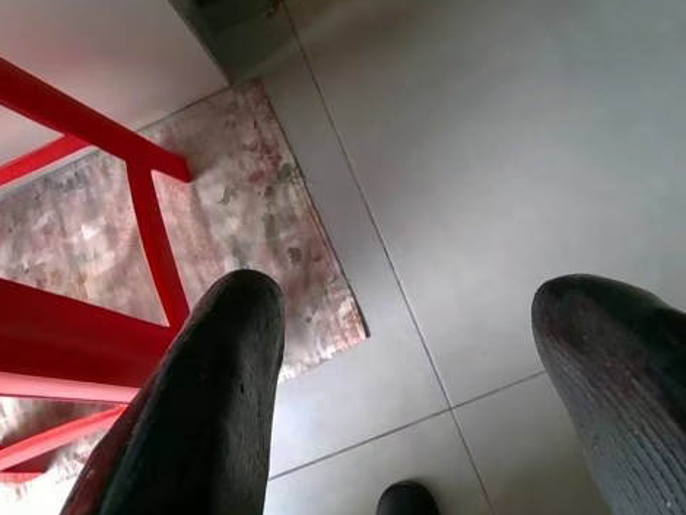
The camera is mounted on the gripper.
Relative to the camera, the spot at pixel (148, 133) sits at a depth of 0.797 m.
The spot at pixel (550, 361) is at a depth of 0.095 m.
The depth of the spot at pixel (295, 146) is 0.755 m.
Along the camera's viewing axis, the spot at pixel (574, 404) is 0.088 m out.
